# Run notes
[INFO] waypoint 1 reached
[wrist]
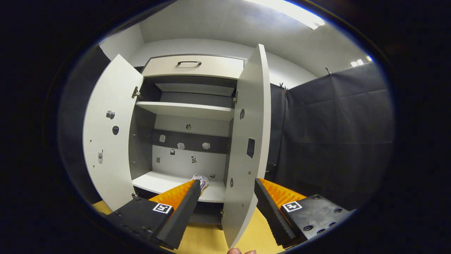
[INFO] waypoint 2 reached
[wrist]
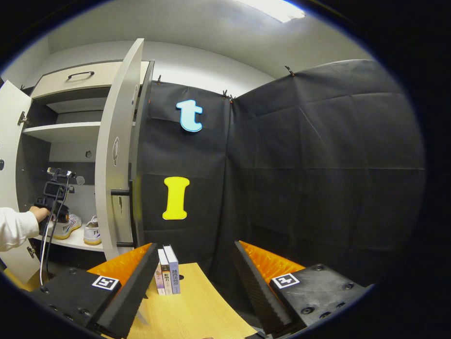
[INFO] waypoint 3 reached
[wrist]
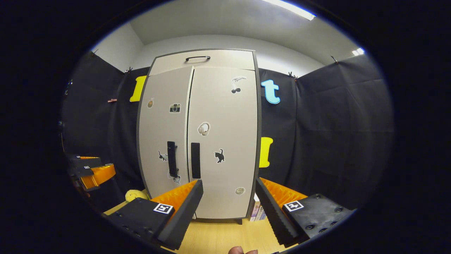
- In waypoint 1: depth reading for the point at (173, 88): 59.7 centimeters
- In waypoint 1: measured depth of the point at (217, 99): 73.1 centimeters
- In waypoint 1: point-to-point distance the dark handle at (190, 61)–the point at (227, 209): 71.5 centimeters
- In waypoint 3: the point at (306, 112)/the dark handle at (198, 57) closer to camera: the dark handle at (198, 57)
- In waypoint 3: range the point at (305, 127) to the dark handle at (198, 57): 110.8 centimeters
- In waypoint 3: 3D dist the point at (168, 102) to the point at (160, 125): 11.1 centimeters
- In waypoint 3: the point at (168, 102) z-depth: 40.7 centimeters
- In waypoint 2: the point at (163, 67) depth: 104.9 centimeters
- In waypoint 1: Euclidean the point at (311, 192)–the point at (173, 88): 131.5 centimeters
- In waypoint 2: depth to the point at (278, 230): 77.6 centimeters
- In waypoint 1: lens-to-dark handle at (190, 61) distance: 42.0 centimeters
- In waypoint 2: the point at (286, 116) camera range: 80.6 centimeters
